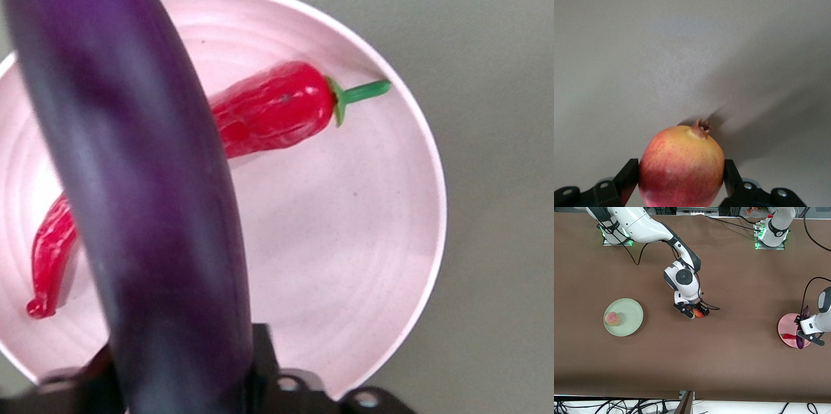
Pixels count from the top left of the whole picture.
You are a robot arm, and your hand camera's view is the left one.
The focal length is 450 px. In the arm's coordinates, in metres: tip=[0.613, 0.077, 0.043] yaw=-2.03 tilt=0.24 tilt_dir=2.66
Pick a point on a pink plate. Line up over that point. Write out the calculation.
Pink plate: at (357, 241)
Where the gripper would land: (199, 277)
Gap right in the image: about 0.070 m
Gap up in the image: about 0.021 m
Image right, in the arm's axes = (cos(yaw), sin(yaw)) = (cos(-2.03), sin(-2.03)) = (-0.443, -0.896)
Image up, in the arm's axes = (-sin(yaw), cos(yaw)) = (0.896, -0.443)
Move = gap right * image right + gap up * image up = 0.070 * (-0.443, -0.896) + 0.021 * (0.896, -0.443) = (-0.012, -0.072) m
New position = tip + move = (0.613, 0.077) + (-0.012, -0.072) = (0.601, 0.005) m
Length of the move = sqrt((-0.012)^2 + (-0.072)^2) = 0.073 m
Lined up before moving (within 0.02 m)? 0.073 >= 0.02, so no
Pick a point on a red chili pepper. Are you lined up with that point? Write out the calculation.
Red chili pepper: at (270, 109)
Where the gripper would land: (199, 277)
Gap right in the image: about 0.029 m
Gap up in the image: about 0.083 m
Image right, in the arm's axes = (cos(yaw), sin(yaw)) = (cos(-2.03), sin(-2.03)) = (-0.443, -0.896)
Image up, in the arm's axes = (-sin(yaw), cos(yaw)) = (0.896, -0.443)
Move = gap right * image right + gap up * image up = 0.029 * (-0.443, -0.896) + 0.083 * (0.896, -0.443) = (0.062, -0.063) m
New position = tip + move = (0.613, 0.077) + (0.062, -0.063) = (0.675, 0.014) m
Length of the move = sqrt(0.062^2 + (-0.063)^2) = 0.088 m
Lined up (within 0.02 m)? 0.088 >= 0.02, so no
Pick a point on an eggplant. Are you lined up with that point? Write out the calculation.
Eggplant: at (138, 220)
Where the gripper would land: (199, 277)
Gap right in the image: about -0.007 m
Gap up in the image: about 0.070 m
Image right, in the arm's axes = (cos(yaw), sin(yaw)) = (cos(-2.03), sin(-2.03)) = (-0.443, -0.896)
Image up, in the arm's axes = (-sin(yaw), cos(yaw)) = (0.896, -0.443)
Move = gap right * image right + gap up * image up = -0.007 * (-0.443, -0.896) + 0.070 * (0.896, -0.443) = (0.066, -0.025) m
New position = tip + move = (0.613, 0.077) + (0.066, -0.025) = (0.679, 0.052) m
Length of the move = sqrt(0.066^2 + (-0.025)^2) = 0.071 m
Lined up (within 0.02 m)? 0.071 >= 0.02, so no
